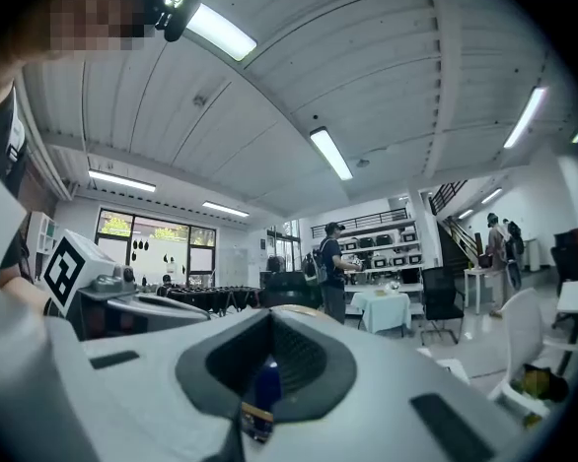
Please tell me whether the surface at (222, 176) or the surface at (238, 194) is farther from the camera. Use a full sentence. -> Of the surface at (222, 176) and the surface at (238, 194), the more distant from the viewpoint is the surface at (238, 194).
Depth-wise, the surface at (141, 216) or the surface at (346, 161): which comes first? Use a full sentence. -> Of the two, the surface at (141, 216) and the surface at (346, 161), the one nearest the camera is the surface at (346, 161).
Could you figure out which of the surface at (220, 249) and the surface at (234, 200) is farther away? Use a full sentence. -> For the surface at (220, 249) versus the surface at (234, 200), the deeper object is the surface at (220, 249).
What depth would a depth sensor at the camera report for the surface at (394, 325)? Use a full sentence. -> By my estimate, the surface at (394, 325) is 1.63 m from the camera.
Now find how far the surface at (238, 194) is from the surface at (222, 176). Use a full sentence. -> The Euclidean distance from the surface at (222, 176) to the surface at (238, 194) measures 0.65 m.
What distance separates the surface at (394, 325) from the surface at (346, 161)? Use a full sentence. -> distance from the surface at (394, 325) to the surface at (346, 161) is roughly 2.62 m
